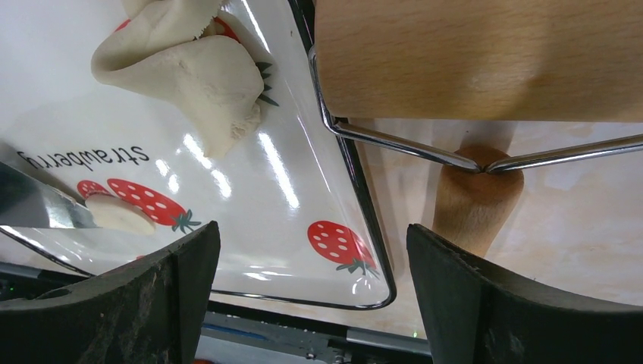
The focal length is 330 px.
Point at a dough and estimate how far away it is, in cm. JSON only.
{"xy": [117, 214], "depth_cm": 23.7}
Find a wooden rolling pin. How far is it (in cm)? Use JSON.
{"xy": [497, 60], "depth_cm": 6.6}
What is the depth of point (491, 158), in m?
0.121
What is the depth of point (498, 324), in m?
0.074
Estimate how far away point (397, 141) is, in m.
0.116
